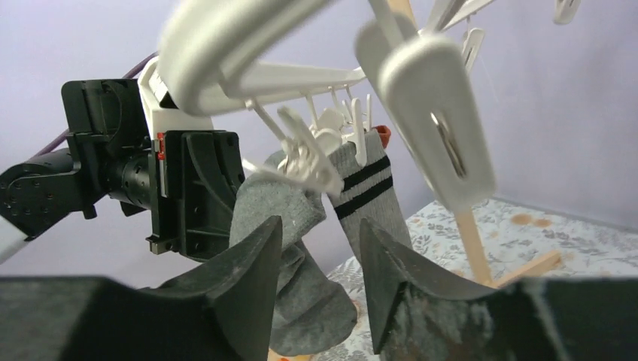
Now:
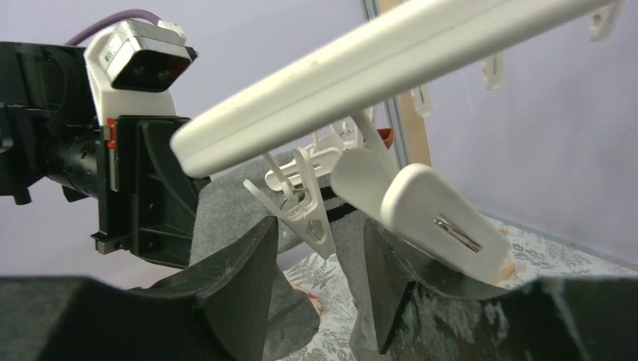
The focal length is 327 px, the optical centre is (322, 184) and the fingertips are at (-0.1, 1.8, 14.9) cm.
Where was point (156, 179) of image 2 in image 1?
[200, 184]
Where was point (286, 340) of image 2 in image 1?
[326, 332]
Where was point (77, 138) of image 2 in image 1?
[131, 157]
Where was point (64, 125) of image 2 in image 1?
[120, 147]
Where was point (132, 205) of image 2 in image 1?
[180, 210]
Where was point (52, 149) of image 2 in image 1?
[111, 169]
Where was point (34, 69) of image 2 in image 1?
[95, 101]
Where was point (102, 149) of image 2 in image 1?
[154, 160]
